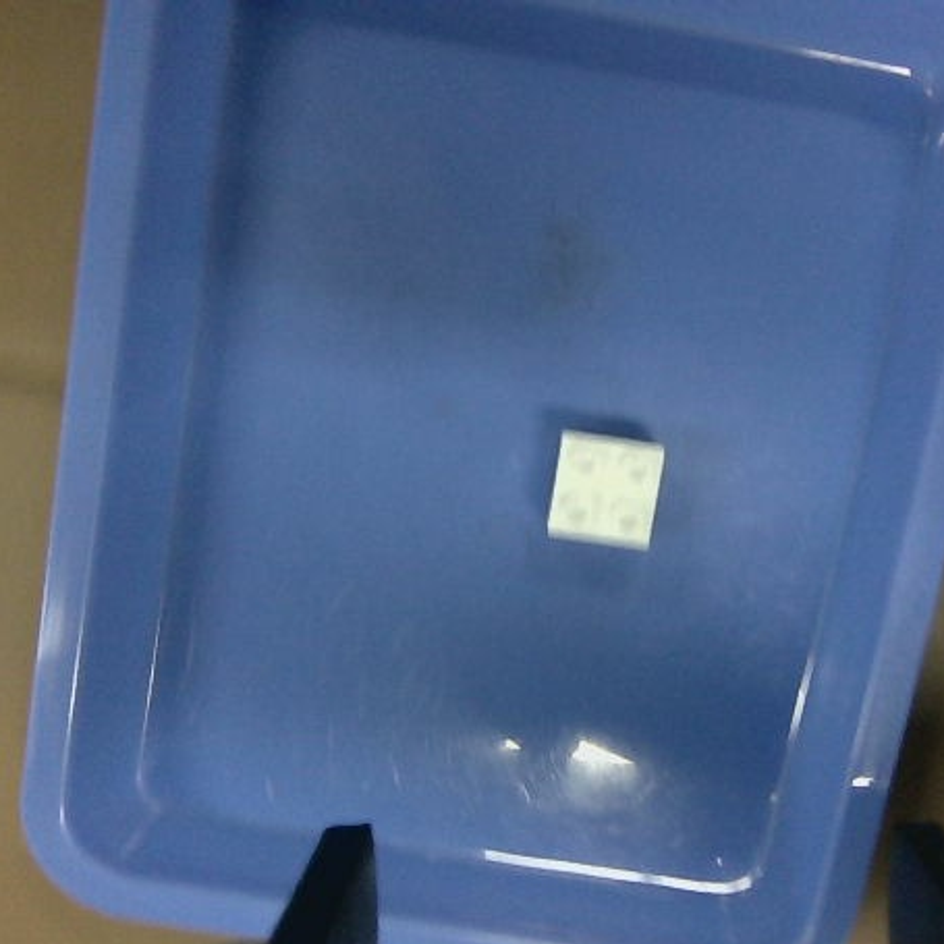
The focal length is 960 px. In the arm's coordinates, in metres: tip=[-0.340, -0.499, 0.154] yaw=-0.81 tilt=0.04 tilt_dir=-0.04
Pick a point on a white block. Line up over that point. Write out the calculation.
White block: at (606, 482)
Going straight down, the gripper lands at: (589, 629)
Offset right in the picture ≈ 0.005 m
Offset up in the picture ≈ 0.052 m
Picture right, in the arm's axes = (cos(yaw), sin(yaw)) = (cos(-0.81), sin(-0.81)) = (0.689, -0.724)
Picture up, in the arm's axes = (-sin(yaw), cos(yaw)) = (0.724, 0.689)
Move = offset right × picture right + offset up × picture up = 0.005 × (0.689, -0.724) + 0.052 × (0.724, 0.689) = (0.041, 0.032) m
New position = tip + move = (-0.340, -0.499) + (0.041, 0.032) = (-0.299, -0.467) m
Distance to move = √(0.041² + 0.032²) = 0.052 m
Lined up before moving (within 0.02 m)? 0.052 ≥ 0.02, so no
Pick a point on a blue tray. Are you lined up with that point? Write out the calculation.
Blue tray: at (403, 243)
Going straight down, the gripper lands at: (589, 629)
Offset right in the picture ≈ -0.058 m
Offset up in the picture ≈ 0.129 m
Picture right, in the arm's axes = (cos(yaw), sin(yaw)) = (cos(-0.81), sin(-0.81)) = (0.689, -0.724)
Picture up, in the arm's axes = (-sin(yaw), cos(yaw)) = (0.724, 0.689)
Move = offset right × picture right + offset up × picture up = -0.058 × (0.689, -0.724) + 0.129 × (0.724, 0.689) = (0.053, 0.131) m
New position = tip + move = (-0.340, -0.499) + (0.053, 0.131) = (-0.287, -0.368) m
Distance to move = √(0.053² + 0.131²) = 0.141 m
Lined up (within 0.02 m)? 0.141 ≥ 0.02, so no
